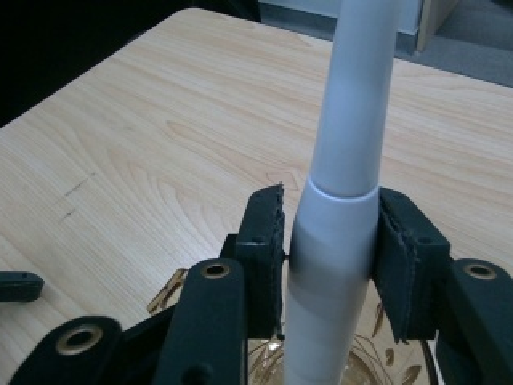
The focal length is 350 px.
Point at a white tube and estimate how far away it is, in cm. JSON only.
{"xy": [337, 212], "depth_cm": 8.4}
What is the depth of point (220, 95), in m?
0.345
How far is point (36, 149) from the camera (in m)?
0.327
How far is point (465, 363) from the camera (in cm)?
6.5
